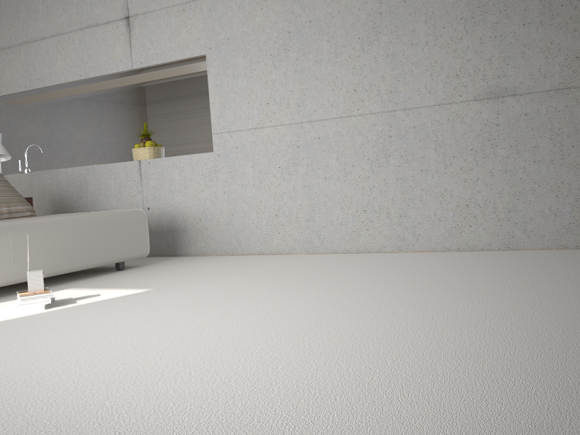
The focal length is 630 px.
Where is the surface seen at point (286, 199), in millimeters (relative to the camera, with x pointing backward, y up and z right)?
(-5759, 167, -36)

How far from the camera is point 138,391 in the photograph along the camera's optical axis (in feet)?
6.92

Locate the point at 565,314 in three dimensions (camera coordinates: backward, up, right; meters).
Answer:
(-2.68, -0.41, 1.17)

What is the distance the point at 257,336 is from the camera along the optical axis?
2736mm

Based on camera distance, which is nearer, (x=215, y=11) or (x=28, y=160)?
(x=215, y=11)

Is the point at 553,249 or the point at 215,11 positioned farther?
the point at 215,11

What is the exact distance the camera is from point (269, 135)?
5787 millimetres

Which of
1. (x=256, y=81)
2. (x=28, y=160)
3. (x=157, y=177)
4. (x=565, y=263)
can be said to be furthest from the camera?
(x=28, y=160)

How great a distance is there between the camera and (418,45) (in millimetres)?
5050

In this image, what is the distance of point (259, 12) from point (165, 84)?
6082mm

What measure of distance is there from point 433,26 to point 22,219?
372cm

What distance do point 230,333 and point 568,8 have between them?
11.5 feet

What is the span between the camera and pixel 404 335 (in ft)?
8.35

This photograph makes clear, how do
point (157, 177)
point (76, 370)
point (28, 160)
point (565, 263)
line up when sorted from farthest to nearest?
1. point (28, 160)
2. point (157, 177)
3. point (565, 263)
4. point (76, 370)

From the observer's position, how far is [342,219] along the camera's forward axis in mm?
5503

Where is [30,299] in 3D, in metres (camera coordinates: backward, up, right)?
(-3.84, -0.49, -1.56)

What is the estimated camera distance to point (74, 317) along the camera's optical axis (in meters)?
3.53

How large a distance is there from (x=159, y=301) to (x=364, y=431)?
94.1 inches

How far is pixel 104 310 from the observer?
3.65 m

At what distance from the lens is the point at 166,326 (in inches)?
122

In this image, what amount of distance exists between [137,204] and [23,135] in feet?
12.3

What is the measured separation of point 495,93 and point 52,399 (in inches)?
154

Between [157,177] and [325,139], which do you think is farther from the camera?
[157,177]
